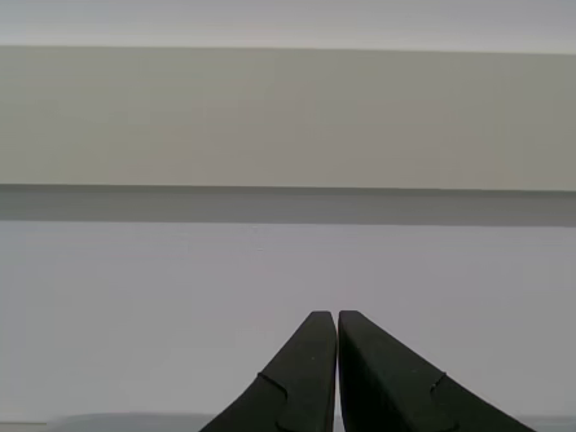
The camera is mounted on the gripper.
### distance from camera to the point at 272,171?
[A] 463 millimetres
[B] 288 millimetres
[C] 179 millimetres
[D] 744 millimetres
A

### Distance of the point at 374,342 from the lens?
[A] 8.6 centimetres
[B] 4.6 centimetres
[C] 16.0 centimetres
A

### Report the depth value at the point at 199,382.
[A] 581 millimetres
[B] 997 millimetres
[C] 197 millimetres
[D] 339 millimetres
A

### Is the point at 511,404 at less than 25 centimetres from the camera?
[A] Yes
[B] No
B

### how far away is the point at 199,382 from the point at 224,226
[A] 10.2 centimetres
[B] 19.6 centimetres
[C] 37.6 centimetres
B

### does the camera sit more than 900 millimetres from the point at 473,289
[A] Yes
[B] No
B

